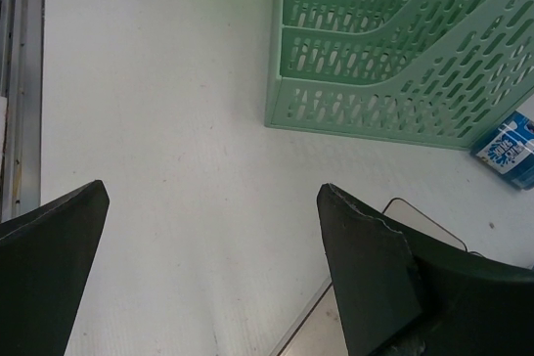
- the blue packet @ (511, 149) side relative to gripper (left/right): Right.
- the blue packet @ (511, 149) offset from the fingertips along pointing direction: 18.4cm.
